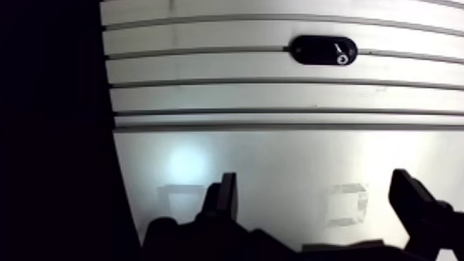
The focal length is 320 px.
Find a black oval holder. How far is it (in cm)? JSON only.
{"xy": [324, 50], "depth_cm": 46.2}
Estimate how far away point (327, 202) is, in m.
0.585
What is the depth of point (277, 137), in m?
0.526
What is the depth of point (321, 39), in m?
0.460
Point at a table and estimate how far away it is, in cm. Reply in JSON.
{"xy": [240, 153], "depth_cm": 53.7}
